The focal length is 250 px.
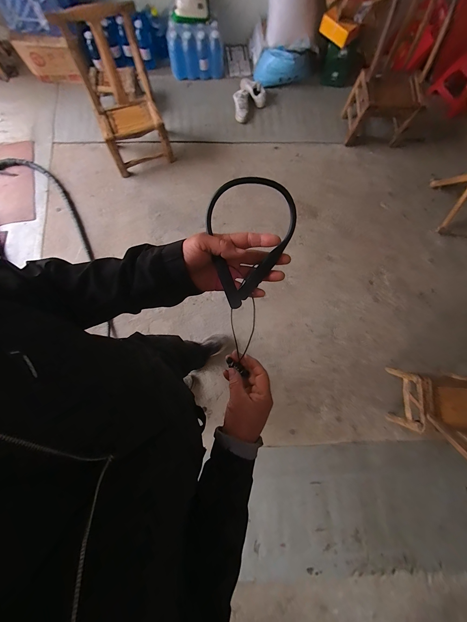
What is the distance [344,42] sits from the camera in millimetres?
1501

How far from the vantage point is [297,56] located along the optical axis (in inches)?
66.25

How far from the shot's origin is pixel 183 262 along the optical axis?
0.356m

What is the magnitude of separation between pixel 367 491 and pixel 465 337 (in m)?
1.118

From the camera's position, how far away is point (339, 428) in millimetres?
1487

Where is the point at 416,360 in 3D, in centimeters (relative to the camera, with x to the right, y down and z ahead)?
(112.4, 30.2, 154.2)

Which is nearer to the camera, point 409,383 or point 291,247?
point 409,383

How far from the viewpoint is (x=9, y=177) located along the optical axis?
67.48 inches

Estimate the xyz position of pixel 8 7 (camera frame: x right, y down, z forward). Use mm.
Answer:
(-1392, -1883, 1476)

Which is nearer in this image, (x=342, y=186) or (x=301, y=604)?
(x=301, y=604)

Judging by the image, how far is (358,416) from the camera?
1.495 metres

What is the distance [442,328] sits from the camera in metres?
1.574

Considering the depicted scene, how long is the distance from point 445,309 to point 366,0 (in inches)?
74.34

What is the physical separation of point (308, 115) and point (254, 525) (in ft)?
8.736

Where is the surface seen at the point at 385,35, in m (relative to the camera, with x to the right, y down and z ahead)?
(0.854, -1.554, 1.361)

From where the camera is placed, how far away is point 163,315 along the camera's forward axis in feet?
5.164

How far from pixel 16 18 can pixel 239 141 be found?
5.191 feet

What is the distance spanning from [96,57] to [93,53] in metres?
0.027

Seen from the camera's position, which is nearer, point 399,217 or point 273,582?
point 273,582

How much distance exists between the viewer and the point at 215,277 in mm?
394

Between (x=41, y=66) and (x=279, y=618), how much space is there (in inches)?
147.51
